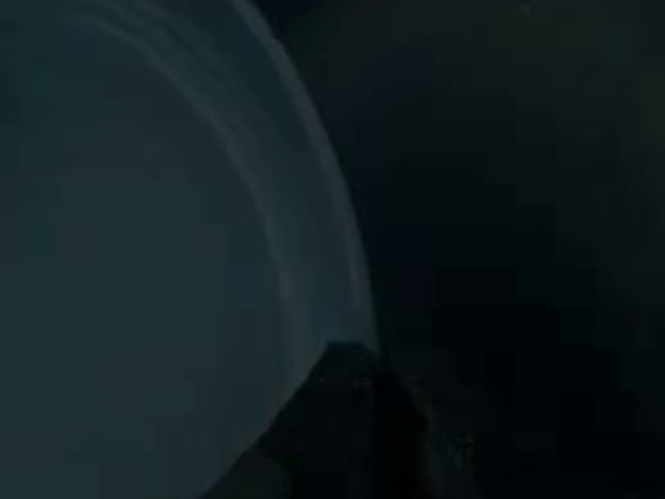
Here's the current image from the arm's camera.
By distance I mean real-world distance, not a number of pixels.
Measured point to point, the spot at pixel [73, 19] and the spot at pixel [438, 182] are 83 millimetres apart.
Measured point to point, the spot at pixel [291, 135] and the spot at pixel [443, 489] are 64 millimetres apart.
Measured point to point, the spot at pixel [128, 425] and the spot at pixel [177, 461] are 11 millimetres apart.
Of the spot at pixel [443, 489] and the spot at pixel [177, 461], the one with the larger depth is the spot at pixel [177, 461].
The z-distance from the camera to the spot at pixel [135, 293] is 145 millimetres.
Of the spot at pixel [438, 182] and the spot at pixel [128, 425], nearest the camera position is the spot at pixel [128, 425].
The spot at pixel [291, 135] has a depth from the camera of 126 millimetres.
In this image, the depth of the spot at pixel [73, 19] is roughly 143 millimetres.
